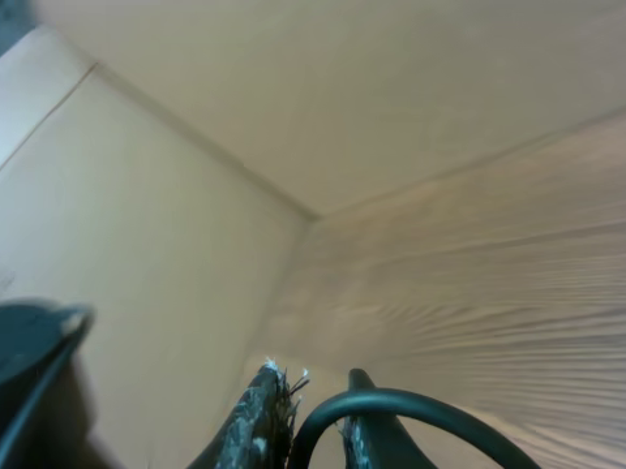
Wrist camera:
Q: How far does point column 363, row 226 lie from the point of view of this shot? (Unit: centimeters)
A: Depth: 91.1 cm.
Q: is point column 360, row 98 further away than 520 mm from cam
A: yes
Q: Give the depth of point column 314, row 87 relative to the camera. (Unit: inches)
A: About 27.6 in from the camera.
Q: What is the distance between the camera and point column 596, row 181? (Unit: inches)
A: Looks like 18.5 in.
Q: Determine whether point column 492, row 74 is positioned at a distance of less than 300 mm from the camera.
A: no
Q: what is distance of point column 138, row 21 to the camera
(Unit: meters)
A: It's roughly 0.764 m from the lens.
